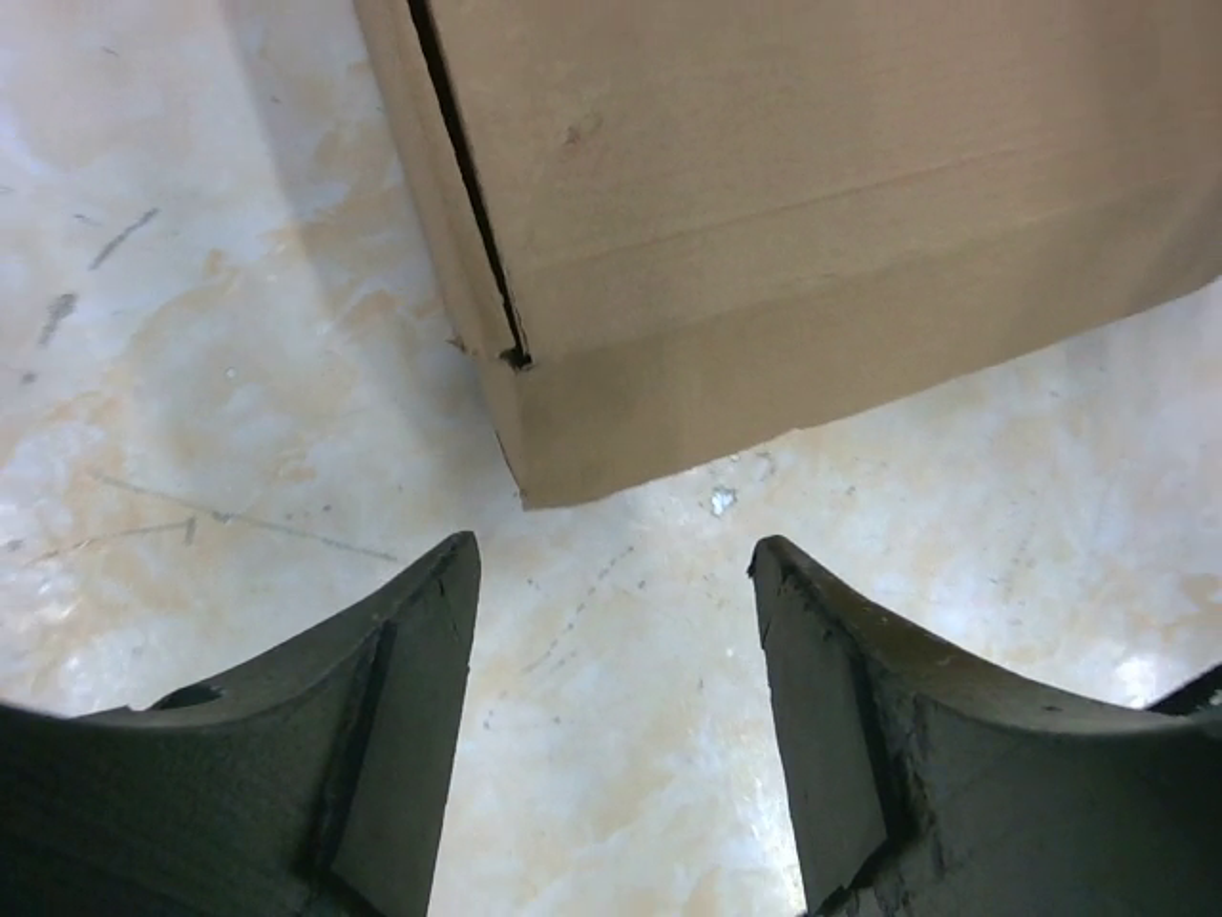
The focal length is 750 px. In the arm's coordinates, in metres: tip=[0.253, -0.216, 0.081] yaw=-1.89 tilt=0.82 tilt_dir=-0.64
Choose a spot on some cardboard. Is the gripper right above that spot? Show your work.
Cardboard: pixel (728, 224)
Where the gripper would land: (570, 516)
Error right in the picture ≈ 0.022 m
Error up in the picture ≈ 0.066 m
Picture right, in the arm's axes = (cos(yaw), sin(yaw)) = (cos(-1.89), sin(-1.89)) = (-0.314, -0.949)
Picture up, in the arm's axes = (-sin(yaw), cos(yaw)) = (0.949, -0.314)
Move = error right × picture right + error up × picture up = 0.022 × (-0.314, -0.949) + 0.066 × (0.949, -0.314) = (0.056, -0.042) m
Target = tip + move = (0.253, -0.216) + (0.056, -0.042) = (0.309, -0.258) m
Length of the move = √(0.056² + (-0.042)²) = 0.070 m
Lined up (within 0.02 m)? 0.070 ≥ 0.02, so no
